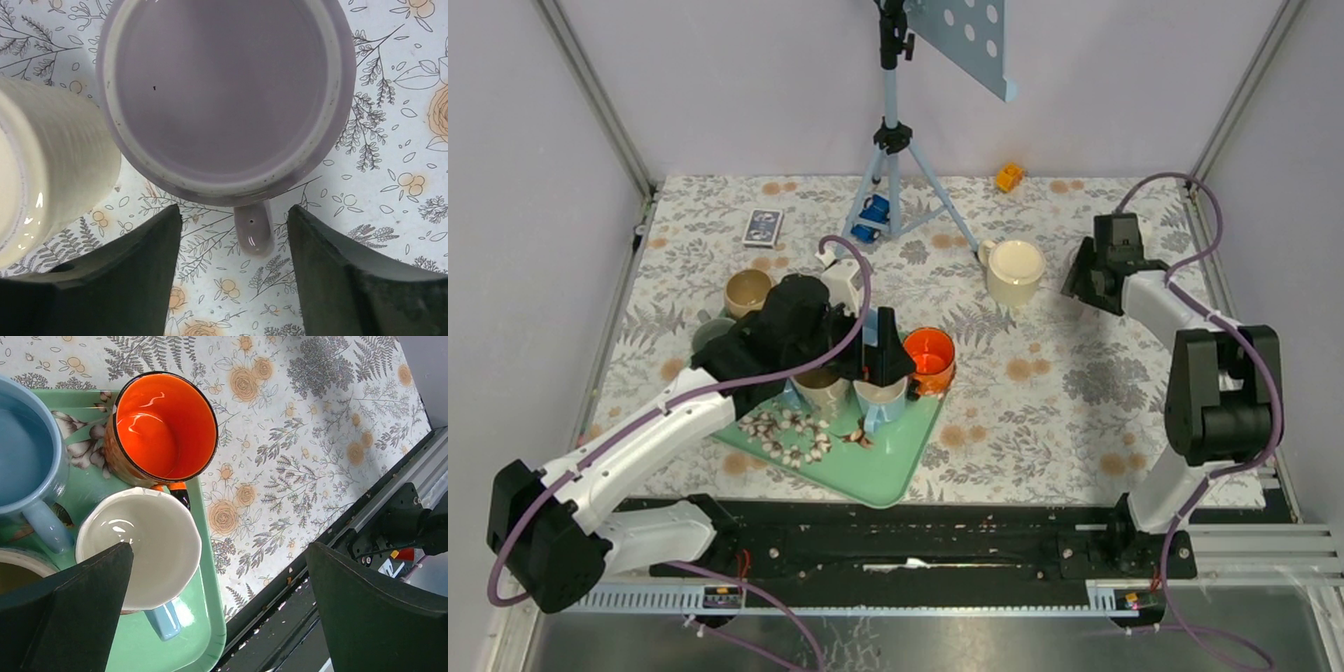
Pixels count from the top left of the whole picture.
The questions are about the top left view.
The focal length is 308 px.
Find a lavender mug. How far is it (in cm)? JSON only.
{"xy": [226, 93], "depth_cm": 12.4}
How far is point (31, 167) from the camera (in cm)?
13.4
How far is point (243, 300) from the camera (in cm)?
22.6
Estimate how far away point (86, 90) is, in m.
0.21
